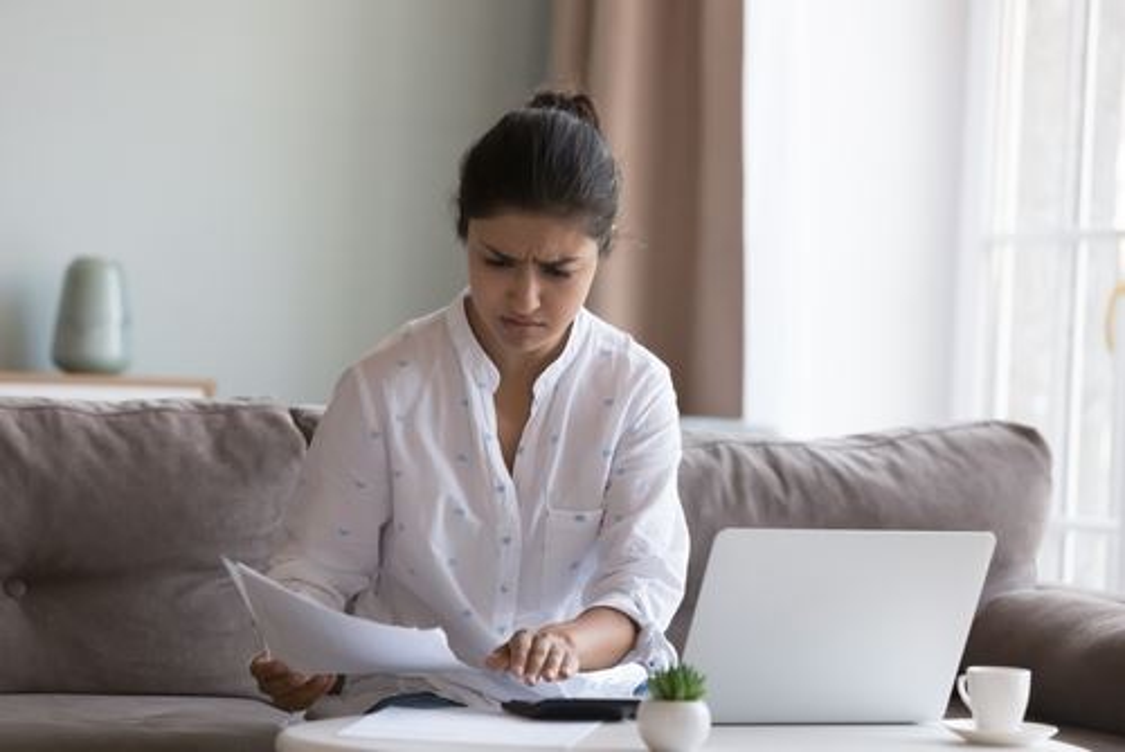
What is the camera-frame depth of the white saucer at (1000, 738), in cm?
326.2
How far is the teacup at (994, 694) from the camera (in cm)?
326.5
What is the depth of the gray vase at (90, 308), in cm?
582.8
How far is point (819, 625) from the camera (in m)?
3.253
